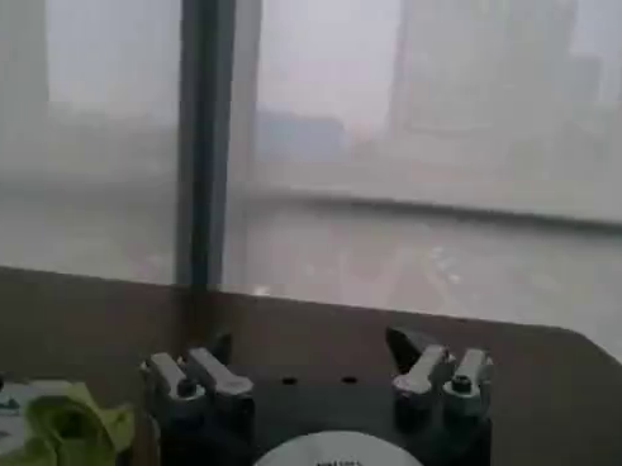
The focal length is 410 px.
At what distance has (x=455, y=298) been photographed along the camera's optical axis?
86.9 cm

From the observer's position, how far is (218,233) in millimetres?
824

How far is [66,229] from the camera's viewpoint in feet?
2.66

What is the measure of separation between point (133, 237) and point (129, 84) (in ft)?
0.98

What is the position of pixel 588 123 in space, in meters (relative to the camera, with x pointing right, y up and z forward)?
(0.524, 0.207, 0.803)

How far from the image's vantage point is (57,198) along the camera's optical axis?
2.619 feet

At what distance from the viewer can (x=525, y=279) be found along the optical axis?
86.4 centimetres

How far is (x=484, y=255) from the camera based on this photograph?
2.801 ft

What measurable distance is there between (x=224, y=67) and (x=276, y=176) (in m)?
0.22

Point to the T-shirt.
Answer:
[61, 429]

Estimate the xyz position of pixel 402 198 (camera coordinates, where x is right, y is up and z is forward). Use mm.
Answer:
(179, 69, 828)

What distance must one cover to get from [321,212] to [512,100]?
416 millimetres

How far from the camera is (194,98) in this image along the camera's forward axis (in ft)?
2.51

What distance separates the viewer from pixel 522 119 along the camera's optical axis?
80.2 cm

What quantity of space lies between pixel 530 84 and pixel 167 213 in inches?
28.97
